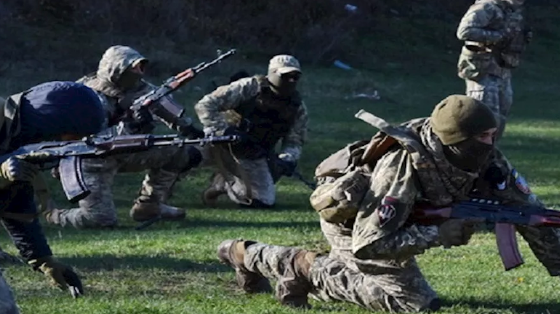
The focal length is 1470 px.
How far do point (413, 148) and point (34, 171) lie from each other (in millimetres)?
2174

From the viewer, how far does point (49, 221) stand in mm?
13901

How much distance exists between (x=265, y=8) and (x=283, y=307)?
83.9 feet

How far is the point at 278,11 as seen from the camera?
33.5 m

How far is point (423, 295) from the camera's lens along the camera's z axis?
8.69m

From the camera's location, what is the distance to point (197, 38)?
31872 millimetres

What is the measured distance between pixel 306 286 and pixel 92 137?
2.09 meters

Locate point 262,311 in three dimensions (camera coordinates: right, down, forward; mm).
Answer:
(-107, 926, 8807)

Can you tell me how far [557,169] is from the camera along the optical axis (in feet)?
60.6

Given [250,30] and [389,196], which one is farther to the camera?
[250,30]

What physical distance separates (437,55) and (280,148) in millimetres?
18613

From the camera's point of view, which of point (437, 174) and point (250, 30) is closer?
point (437, 174)

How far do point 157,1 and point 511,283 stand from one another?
2352 centimetres

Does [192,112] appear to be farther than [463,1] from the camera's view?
No

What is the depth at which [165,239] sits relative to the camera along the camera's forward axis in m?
12.7

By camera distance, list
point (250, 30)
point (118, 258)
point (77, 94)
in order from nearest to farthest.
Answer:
point (77, 94) < point (118, 258) < point (250, 30)

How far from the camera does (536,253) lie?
8.77m

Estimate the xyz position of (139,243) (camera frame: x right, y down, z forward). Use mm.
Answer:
(-1198, 740, 12522)

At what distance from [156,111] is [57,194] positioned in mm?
2521

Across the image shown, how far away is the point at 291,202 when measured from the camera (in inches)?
623

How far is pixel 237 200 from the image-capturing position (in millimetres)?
15298

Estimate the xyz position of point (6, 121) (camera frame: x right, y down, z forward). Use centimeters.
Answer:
(-137, -18, 730)

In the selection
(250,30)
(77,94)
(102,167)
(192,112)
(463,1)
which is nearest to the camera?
(77,94)
